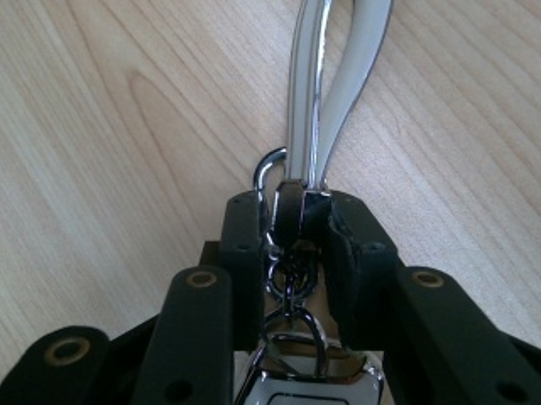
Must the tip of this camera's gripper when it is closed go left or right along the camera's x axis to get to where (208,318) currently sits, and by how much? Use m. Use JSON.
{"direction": "left", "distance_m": 0.016}

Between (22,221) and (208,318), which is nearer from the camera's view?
(208,318)

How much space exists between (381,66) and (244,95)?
4.3 cm

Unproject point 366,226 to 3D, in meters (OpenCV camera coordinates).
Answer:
(0.020, 0.005, 0.078)

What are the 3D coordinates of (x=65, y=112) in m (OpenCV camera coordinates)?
(-0.068, -0.030, 0.119)

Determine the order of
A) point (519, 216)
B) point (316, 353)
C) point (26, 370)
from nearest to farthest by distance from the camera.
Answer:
1. point (26, 370)
2. point (316, 353)
3. point (519, 216)

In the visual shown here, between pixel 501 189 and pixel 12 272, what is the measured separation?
0.504ft

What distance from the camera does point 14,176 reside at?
4.64 inches

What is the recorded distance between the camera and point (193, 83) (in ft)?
0.39

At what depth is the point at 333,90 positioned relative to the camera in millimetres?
110

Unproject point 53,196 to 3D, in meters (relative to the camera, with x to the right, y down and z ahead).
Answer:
(-0.070, -0.002, 0.117)

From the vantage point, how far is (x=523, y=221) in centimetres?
10.9

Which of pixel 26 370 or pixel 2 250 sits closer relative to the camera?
pixel 26 370

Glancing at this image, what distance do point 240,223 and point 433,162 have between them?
66 millimetres

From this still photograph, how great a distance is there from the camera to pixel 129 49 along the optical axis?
11.9cm

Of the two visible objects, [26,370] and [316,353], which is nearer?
[26,370]

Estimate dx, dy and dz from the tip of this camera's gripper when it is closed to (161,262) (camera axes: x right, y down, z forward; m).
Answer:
(-0.040, 0.012, 0.001)

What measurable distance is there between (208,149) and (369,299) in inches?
2.67

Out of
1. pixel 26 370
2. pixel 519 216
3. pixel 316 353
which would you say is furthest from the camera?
pixel 519 216

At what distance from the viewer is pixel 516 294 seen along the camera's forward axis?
10.7cm

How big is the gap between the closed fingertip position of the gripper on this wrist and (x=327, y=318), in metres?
0.03

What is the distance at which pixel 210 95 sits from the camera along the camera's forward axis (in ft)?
0.38

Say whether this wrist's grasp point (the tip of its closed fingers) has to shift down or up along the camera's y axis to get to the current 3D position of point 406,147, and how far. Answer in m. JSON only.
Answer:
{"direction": "up", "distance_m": 0.023}

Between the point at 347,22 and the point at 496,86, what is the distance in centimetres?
4.9

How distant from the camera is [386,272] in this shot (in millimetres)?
72

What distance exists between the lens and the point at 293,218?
8.8 centimetres

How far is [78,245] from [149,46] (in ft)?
0.23
